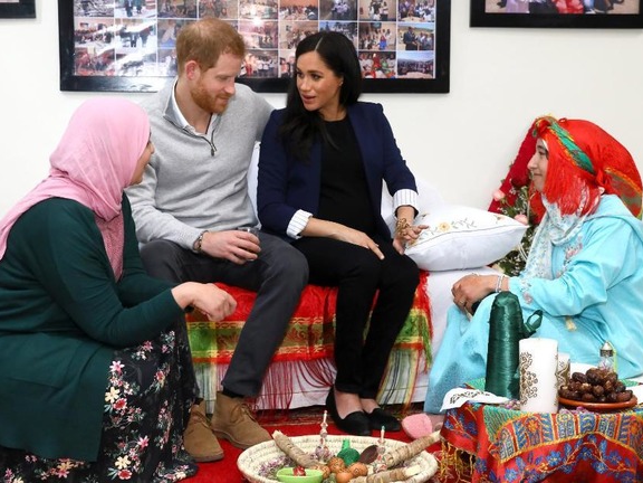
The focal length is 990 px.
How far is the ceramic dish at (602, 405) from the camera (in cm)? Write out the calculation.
Edges: (559, 404), (637, 403)
Actual size: about 17.8 cm
Size in the image = sqrt((637 - 559)^2 + (404 - 403)^2) = 78 px
Depth = focal length * actual size / size in the image = 990 * 17.8 / 78 = 225.9 cm
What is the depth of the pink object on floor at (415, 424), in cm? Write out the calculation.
Edges: (402, 428), (431, 419)
Actual size: about 8.9 cm
Size in the image = sqrt((431 - 402)^2 + (428 - 419)^2) = 30 px
Depth = focal length * actual size / size in the image = 990 * 8.9 / 30 = 293.7 cm
